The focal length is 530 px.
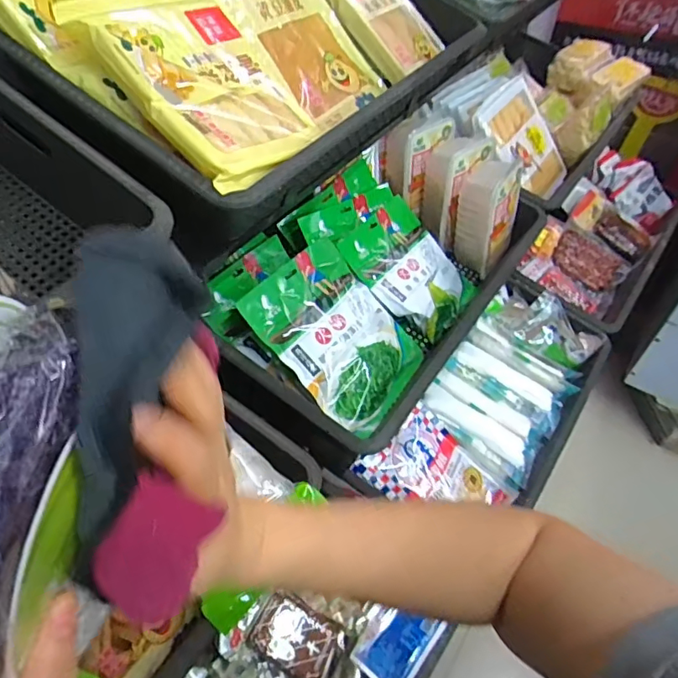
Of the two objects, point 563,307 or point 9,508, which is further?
point 563,307

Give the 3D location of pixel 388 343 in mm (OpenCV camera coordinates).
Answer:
(68, 6, 725)

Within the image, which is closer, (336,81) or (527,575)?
(527,575)

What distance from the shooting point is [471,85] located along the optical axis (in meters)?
1.023

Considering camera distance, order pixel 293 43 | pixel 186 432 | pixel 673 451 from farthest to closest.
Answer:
pixel 673 451 → pixel 293 43 → pixel 186 432

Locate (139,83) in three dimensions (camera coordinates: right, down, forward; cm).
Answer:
(-19.1, -24.5, 50.9)

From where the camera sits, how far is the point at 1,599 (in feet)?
0.548

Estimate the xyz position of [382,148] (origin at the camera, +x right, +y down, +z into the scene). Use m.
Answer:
(0.075, -0.328, 0.917)

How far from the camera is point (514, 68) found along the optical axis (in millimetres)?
1167

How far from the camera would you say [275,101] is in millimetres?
605

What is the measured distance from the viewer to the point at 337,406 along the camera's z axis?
2.205ft

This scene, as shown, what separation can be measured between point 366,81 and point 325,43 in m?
0.077

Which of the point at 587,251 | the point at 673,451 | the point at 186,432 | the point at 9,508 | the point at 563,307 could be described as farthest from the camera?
the point at 673,451

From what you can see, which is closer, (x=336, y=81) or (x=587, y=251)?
(x=336, y=81)

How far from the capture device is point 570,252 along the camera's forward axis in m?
1.291

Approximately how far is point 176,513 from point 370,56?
30.23 inches

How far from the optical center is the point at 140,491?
199mm

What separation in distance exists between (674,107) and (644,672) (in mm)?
1554

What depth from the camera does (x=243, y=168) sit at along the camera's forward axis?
1.688 feet

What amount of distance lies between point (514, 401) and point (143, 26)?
81.6 centimetres

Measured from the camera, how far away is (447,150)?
0.835m

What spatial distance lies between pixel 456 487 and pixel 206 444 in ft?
2.403

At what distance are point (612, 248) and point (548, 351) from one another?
431mm
